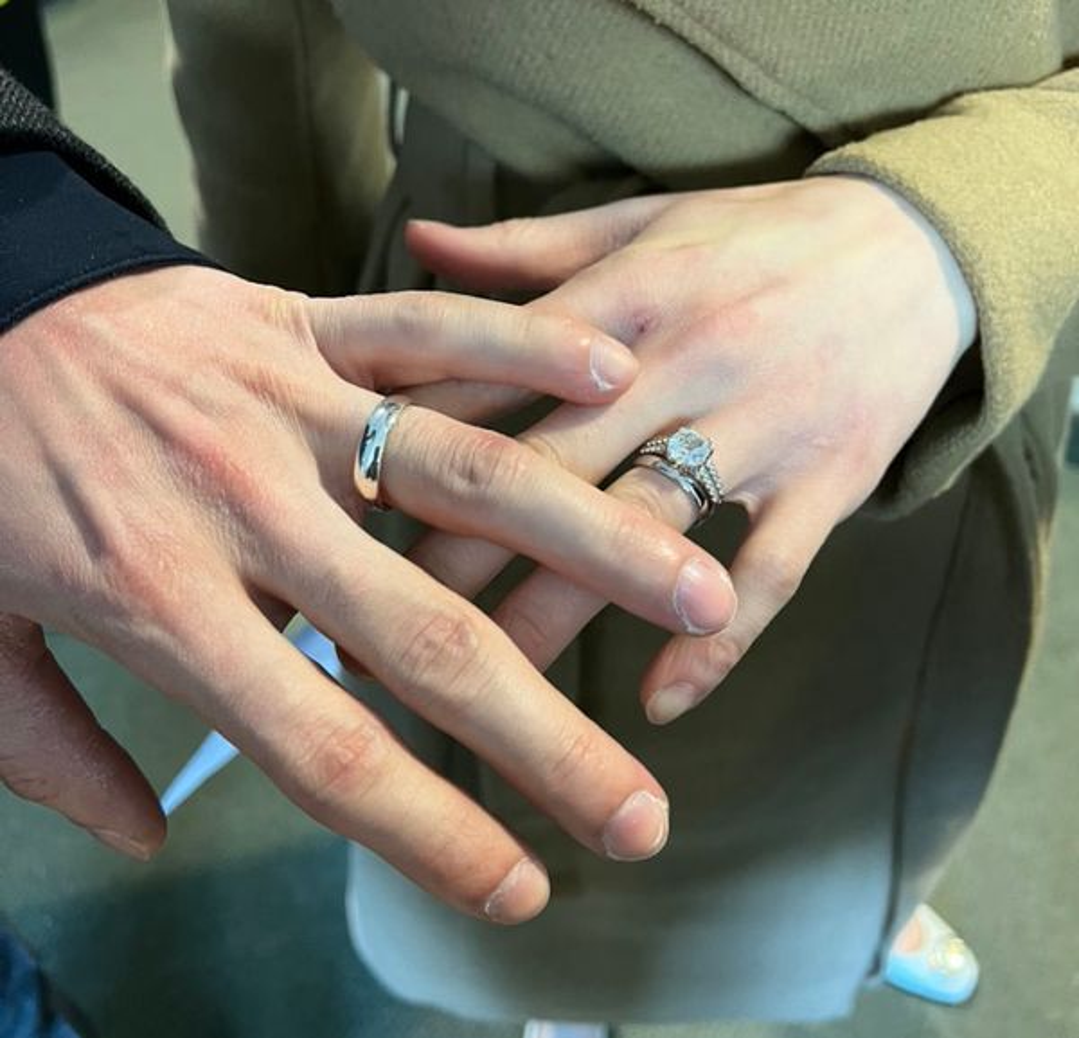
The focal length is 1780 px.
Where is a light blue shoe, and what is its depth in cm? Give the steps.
Position in the image: (934, 963)
Edge pixels: (914, 912), (964, 1001)
Apparent span = sqrt((964 - 914)^2 + (1001 - 912)^2) = 102 px
Real span: about 7.5 cm
Distance from the camera = focal length * real span / apparent span = 1780 * 7.5 / 102 = 130.9 cm
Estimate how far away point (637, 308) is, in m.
0.680
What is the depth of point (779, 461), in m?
0.678
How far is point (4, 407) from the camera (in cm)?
64.9
